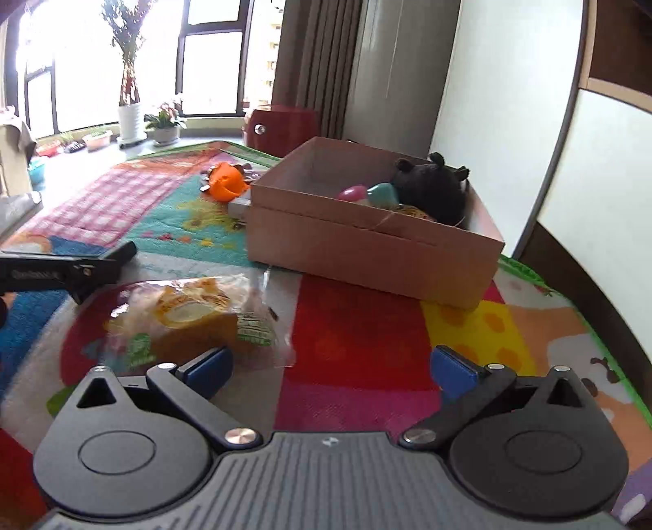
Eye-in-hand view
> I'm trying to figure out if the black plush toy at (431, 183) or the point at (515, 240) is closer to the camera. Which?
The black plush toy at (431, 183)
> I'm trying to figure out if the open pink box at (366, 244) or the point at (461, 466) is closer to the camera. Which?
The point at (461, 466)
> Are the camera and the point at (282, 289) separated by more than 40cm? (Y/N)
N
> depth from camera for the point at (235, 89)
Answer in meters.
~2.458m
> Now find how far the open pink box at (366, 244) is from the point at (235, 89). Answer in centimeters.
~303.7cm
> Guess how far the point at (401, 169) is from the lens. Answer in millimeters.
~317mm
